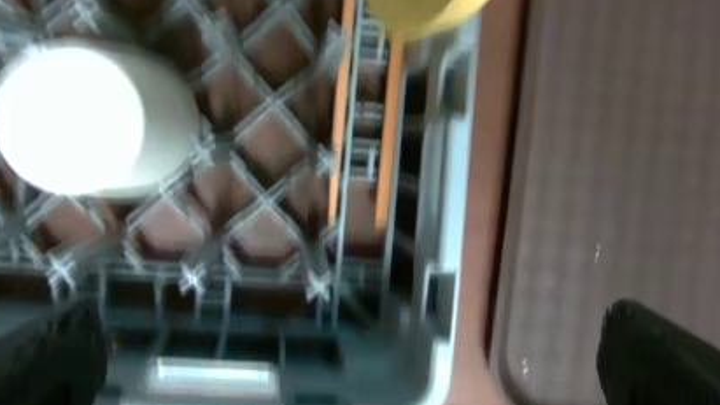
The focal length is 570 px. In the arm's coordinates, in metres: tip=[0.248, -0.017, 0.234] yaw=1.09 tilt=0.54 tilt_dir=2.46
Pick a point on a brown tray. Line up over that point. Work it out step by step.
Brown tray: at (705, 191)
Going straight down, the gripper lands at: (296, 217)
Gap right in the image ≈ 0.259 m
Gap up in the image ≈ 0.016 m
Image right, in the arm's axes = (cos(yaw), sin(yaw)) = (cos(1.09), sin(1.09)) = (0.462, 0.887)
Image up, in the arm's axes = (-sin(yaw), cos(yaw)) = (-0.887, 0.462)
Move = gap right × image right + gap up × image up = 0.259 × (0.462, 0.887) + 0.016 × (-0.887, 0.462) = (0.105, 0.237) m
Goal = tip + move = (0.248, -0.017) + (0.105, 0.237) = (0.353, 0.220) m
Distance to move = √(0.105² + 0.237²) = 0.259 m
Lined up to begin with (within 0.02 m)? 0.259 ≥ 0.02, so no
